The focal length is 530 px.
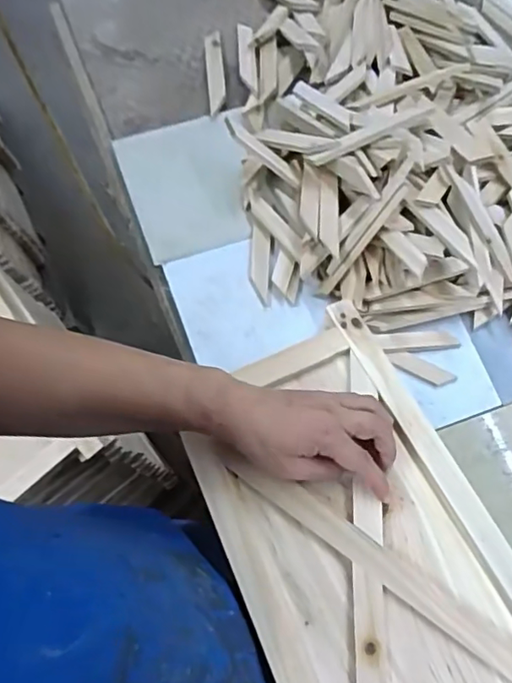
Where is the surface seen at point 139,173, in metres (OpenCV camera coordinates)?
(-0.159, -0.238, 1.035)

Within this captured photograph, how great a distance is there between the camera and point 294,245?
2.854 ft

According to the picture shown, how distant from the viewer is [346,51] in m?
1.025

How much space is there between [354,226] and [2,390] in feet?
1.723

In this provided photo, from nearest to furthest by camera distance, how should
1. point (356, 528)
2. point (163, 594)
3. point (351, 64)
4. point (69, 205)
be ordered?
point (163, 594), point (356, 528), point (351, 64), point (69, 205)

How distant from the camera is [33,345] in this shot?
466 mm

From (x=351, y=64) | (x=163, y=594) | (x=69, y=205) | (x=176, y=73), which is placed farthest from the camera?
(x=69, y=205)

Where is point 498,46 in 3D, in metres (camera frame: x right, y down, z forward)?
(0.425, -0.474, 0.983)

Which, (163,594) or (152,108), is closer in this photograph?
(163,594)

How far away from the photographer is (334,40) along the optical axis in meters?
1.079

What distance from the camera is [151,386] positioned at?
18.42 inches

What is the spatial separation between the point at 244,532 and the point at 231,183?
63.5 cm

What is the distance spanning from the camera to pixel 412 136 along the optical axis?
2.677 feet

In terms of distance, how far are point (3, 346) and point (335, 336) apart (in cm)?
27.7

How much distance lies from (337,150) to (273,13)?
396mm

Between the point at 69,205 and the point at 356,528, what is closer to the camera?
the point at 356,528

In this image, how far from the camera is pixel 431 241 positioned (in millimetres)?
776

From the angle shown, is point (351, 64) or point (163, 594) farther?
point (351, 64)

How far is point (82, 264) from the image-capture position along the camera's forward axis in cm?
195.5

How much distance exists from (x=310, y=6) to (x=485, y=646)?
1.102 meters

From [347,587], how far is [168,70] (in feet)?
3.204

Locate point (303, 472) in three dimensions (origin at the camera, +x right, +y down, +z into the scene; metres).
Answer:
(0.045, 0.120, 0.462)

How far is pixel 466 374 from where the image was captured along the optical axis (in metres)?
0.757
